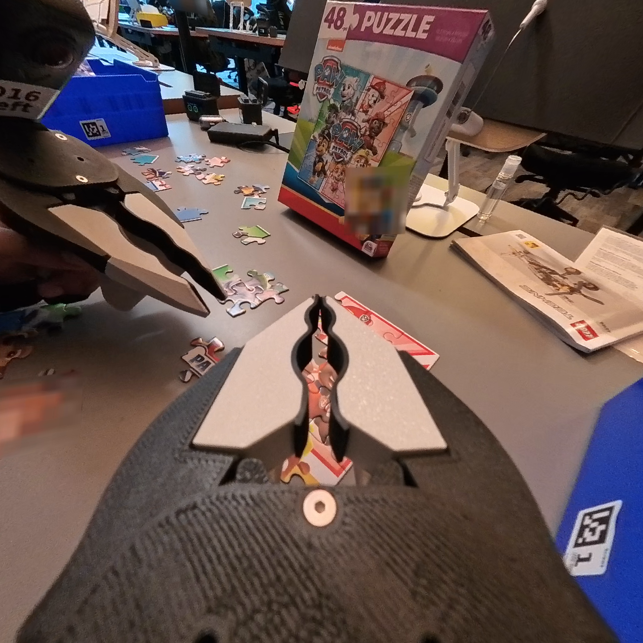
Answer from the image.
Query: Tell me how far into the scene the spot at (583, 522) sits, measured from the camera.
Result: 5.8 inches
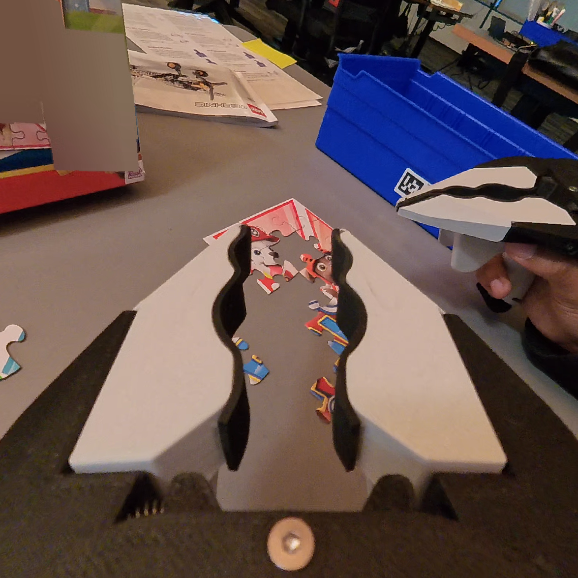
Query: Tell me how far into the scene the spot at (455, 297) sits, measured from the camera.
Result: 14.2 inches
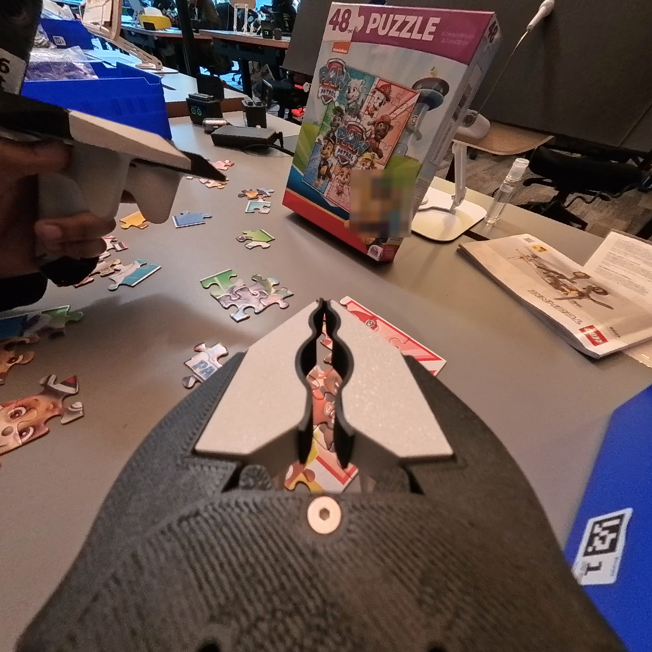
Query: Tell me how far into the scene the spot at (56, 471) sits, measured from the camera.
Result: 6.6 inches
